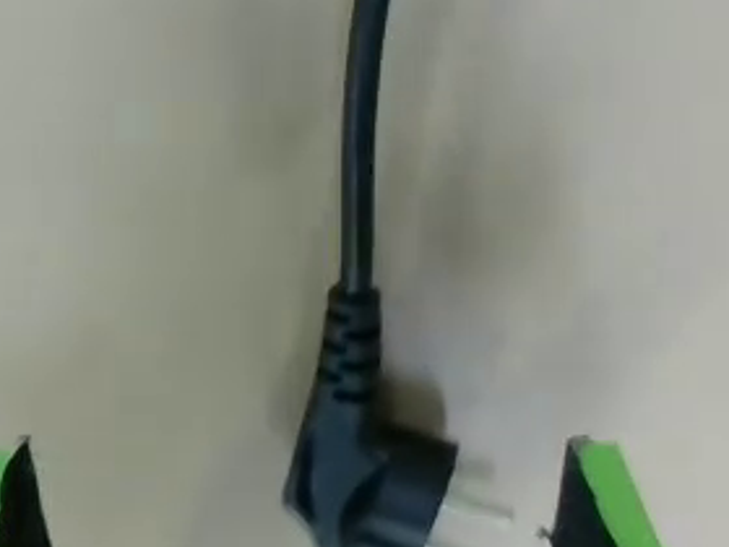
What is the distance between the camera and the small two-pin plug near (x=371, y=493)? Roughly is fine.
I'd say 20cm.
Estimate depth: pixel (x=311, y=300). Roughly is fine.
The camera is 21cm from pixel (x=311, y=300).
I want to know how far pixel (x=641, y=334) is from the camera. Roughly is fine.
22cm.
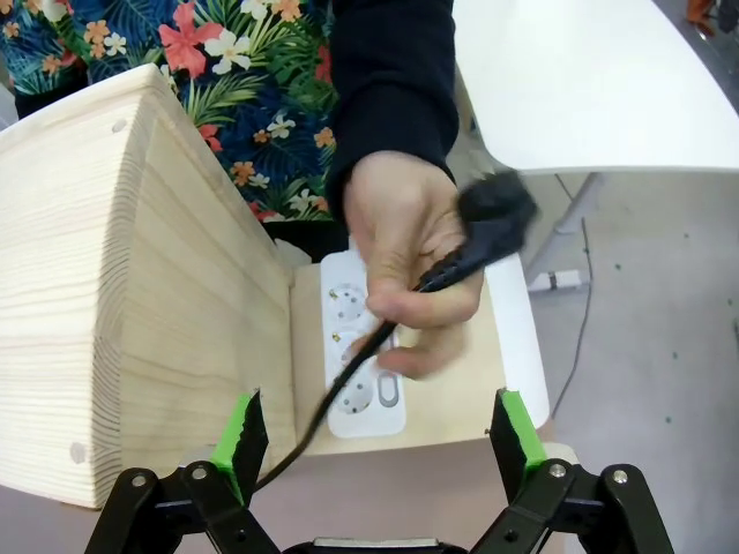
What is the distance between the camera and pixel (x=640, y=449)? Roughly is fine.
I'd say 115cm.
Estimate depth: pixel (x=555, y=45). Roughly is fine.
The camera is 62cm from pixel (x=555, y=45).
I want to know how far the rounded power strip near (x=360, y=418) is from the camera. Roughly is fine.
35cm.
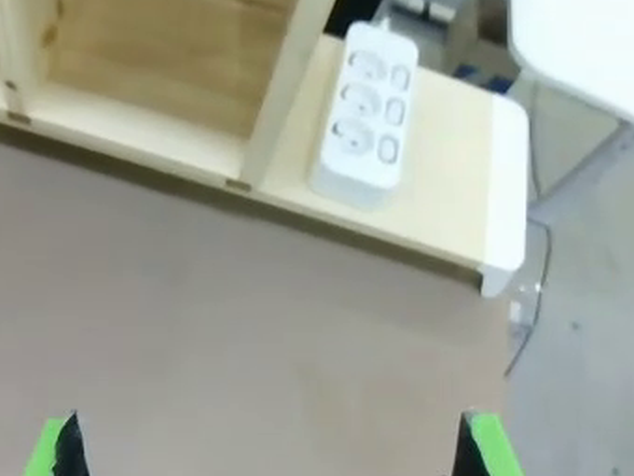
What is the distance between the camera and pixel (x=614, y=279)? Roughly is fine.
I'd say 185cm.
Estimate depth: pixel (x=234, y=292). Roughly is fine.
The camera is 56cm from pixel (x=234, y=292).
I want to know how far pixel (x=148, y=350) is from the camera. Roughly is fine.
52cm.
